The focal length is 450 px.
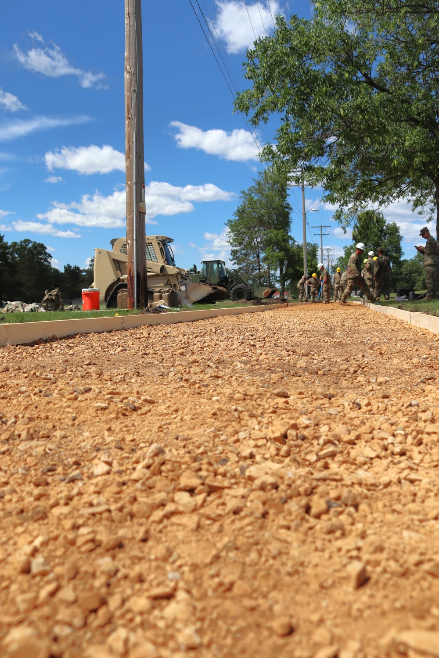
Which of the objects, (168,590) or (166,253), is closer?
(168,590)

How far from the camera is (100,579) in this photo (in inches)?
59.1

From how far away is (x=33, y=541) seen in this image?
170cm

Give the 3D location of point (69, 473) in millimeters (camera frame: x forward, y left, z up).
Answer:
(2221, 733, -710)

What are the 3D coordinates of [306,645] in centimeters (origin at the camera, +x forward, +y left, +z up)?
(127, -24, -88)

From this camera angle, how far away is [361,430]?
2.77 meters

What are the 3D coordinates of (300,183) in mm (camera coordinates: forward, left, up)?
(14867, -2667, 4781)

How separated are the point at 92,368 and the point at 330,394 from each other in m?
2.32

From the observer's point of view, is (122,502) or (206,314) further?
(206,314)

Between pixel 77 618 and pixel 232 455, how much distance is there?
3.80 feet

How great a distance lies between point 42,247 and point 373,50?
227 feet

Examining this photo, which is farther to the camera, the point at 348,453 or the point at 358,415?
the point at 358,415

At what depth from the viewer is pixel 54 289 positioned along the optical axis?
16.1 metres

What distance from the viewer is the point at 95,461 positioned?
2.32 meters

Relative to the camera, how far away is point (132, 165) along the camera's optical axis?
32.9ft

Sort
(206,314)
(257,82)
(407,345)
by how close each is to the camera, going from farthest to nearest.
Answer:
(257,82)
(206,314)
(407,345)

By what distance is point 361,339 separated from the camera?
22.0 feet

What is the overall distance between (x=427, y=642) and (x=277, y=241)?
159ft

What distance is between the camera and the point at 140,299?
34.1 ft

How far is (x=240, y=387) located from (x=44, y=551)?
2256mm

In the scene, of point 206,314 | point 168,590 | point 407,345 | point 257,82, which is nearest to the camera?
point 168,590

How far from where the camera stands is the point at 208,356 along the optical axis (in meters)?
5.23

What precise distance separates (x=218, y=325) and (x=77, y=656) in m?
7.54
